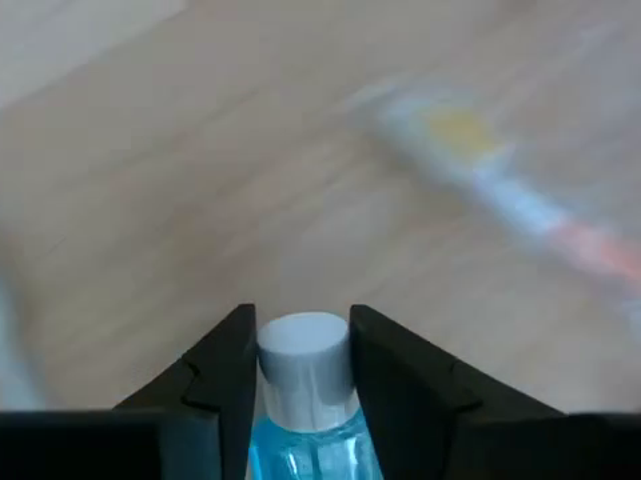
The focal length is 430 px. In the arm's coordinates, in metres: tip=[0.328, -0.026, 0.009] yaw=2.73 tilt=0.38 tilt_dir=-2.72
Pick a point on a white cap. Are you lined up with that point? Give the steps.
White cap: at (302, 350)
Spot straight below the gripper: (302, 319)
Offset right in the picture ≈ -0.005 m
Offset up in the picture ≈ -0.002 m
Picture right, in the arm's axes = (cos(yaw), sin(yaw)) = (cos(2.73), sin(2.73)) = (-0.916, 0.400)
Picture up, in the arm's axes = (-sin(yaw), cos(yaw)) = (-0.400, -0.916)
Move = offset right × picture right + offset up × picture up = -0.005 × (-0.916, 0.400) + (-0.002) × (-0.400, -0.916) = (0.005, 0.000) m
Goal = tip + move = (0.328, -0.026) + (0.005, 0.000) = (0.333, -0.026) m
Length of the move = √(0.005² + 0.000²) = 0.005 m
Lined up (within 0.02 m)? 0.005 < 0.02, so yes
